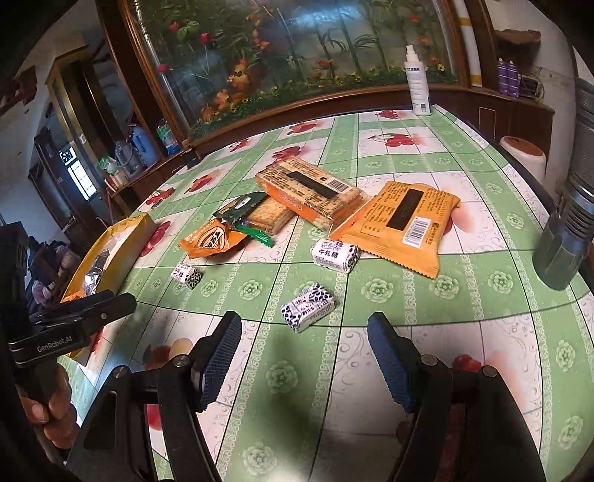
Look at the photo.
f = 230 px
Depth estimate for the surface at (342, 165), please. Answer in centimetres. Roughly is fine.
30
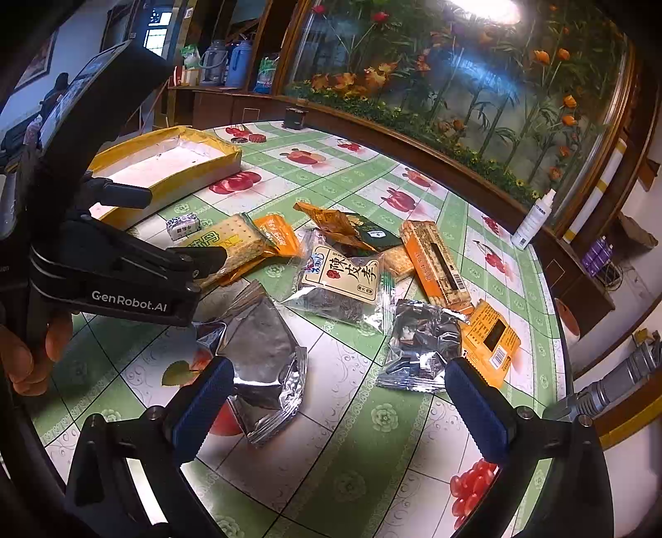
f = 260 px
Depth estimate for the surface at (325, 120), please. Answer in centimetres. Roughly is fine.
118
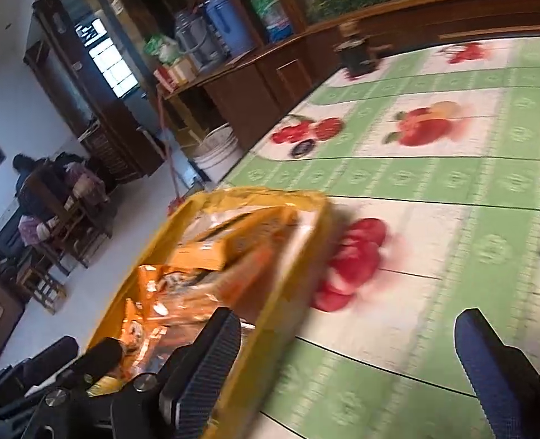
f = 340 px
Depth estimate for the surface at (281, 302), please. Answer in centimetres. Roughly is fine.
21
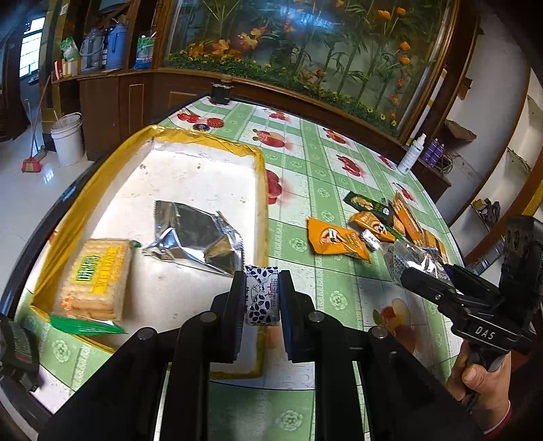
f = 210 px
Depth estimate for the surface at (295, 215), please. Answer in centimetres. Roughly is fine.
28
